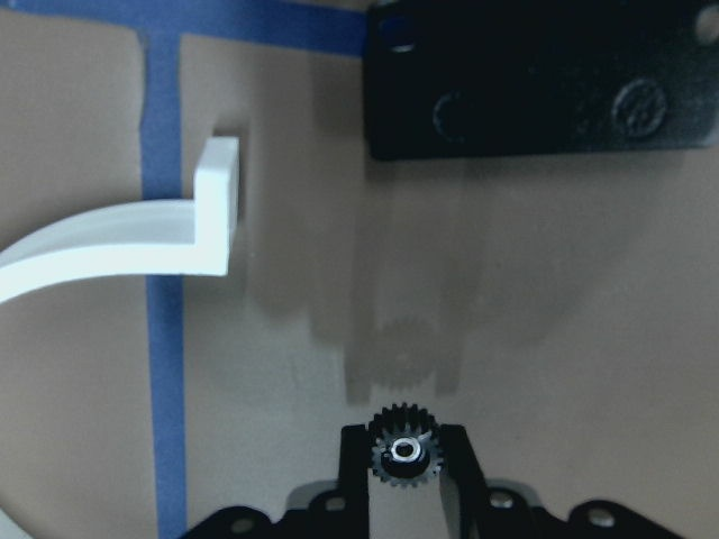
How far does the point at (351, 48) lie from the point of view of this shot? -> 13 cm from the camera.
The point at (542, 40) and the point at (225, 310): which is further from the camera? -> Looks like the point at (225, 310).
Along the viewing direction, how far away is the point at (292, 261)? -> I'd estimate 15 cm.
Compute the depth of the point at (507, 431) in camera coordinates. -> It's roughly 18 cm from the lens.
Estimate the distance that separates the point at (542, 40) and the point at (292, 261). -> Somewhere around 8 cm.
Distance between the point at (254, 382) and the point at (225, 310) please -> My estimate is 3 cm.
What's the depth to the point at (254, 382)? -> Somewhere near 16 cm.
